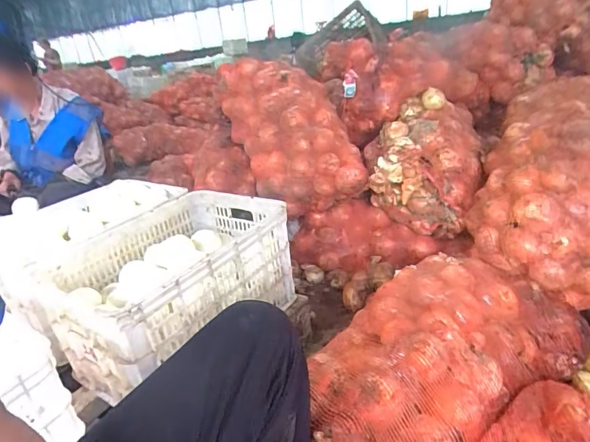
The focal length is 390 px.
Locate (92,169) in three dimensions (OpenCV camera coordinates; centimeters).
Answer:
(-77.3, -19.8, 149.0)

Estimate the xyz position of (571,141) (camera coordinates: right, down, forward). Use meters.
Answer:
(0.646, -0.185, 0.913)

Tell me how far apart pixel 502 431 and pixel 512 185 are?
22.38 inches

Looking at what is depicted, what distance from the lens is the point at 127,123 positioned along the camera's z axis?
2.635m

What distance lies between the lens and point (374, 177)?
44.47 inches

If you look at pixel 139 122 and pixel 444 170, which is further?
pixel 139 122

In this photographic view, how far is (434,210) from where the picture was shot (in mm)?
1148

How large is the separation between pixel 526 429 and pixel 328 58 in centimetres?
138.2

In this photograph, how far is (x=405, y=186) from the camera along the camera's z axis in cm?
113.8

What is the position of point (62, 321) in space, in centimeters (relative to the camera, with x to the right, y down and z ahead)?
(-46.6, 20.0, 78.2)

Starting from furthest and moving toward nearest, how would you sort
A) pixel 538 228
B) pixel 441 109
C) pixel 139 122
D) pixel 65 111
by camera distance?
pixel 139 122 > pixel 65 111 > pixel 441 109 > pixel 538 228

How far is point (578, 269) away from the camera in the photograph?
884mm

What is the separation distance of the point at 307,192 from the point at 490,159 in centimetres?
52.0

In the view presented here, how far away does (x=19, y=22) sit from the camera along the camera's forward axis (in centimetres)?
133.9

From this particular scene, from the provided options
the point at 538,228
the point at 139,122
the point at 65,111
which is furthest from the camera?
the point at 139,122

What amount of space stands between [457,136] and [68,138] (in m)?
1.376

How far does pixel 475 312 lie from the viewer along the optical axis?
79.6cm

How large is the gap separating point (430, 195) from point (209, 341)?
2.710 ft

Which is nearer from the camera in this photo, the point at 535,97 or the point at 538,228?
the point at 538,228

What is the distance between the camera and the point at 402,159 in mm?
1111

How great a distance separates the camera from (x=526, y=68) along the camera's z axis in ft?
4.628

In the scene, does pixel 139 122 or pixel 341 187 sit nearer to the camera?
pixel 341 187

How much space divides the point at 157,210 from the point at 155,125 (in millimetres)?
1717
